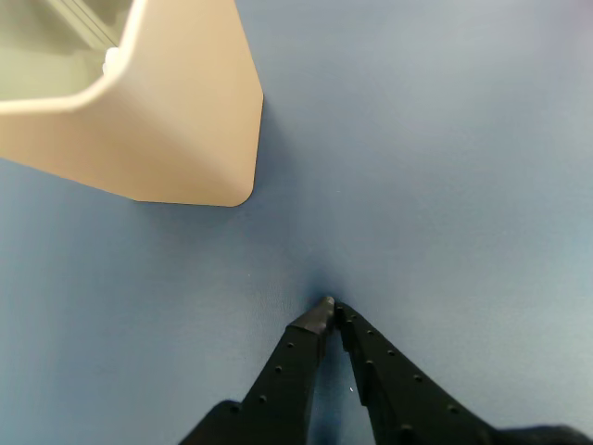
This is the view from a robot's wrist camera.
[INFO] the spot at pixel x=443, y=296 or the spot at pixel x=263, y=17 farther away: spot at pixel x=263, y=17
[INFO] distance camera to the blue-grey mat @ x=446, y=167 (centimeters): 14.3
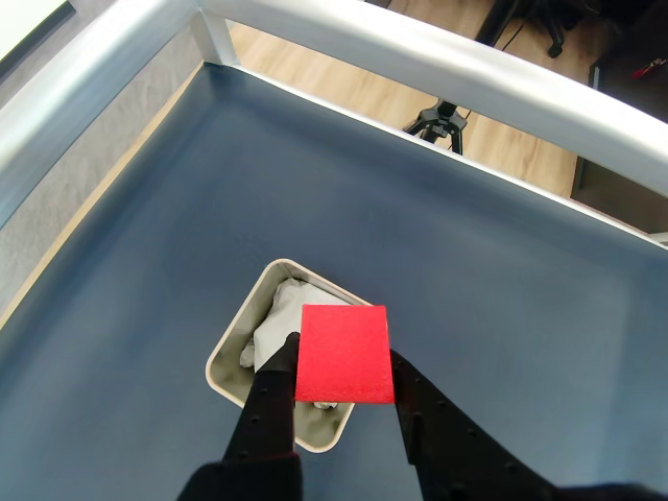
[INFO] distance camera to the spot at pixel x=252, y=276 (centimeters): 31.3
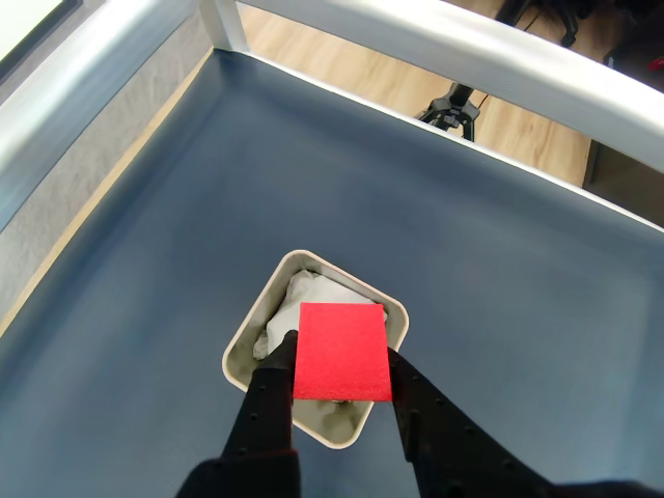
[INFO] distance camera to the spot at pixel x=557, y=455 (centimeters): 25.3
